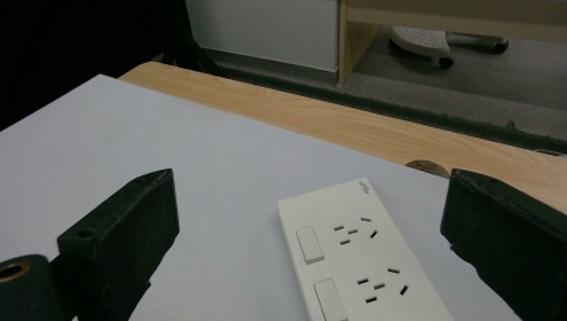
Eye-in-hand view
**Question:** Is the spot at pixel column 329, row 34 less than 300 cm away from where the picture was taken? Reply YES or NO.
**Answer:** YES

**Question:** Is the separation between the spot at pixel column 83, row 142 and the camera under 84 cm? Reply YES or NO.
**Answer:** YES

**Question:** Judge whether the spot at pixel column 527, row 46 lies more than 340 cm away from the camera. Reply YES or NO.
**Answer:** NO

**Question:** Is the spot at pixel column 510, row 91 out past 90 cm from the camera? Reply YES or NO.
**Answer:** YES

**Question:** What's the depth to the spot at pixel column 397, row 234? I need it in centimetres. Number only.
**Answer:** 22

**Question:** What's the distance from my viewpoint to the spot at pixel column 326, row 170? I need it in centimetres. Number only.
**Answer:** 30

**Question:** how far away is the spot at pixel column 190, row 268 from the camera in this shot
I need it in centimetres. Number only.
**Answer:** 25

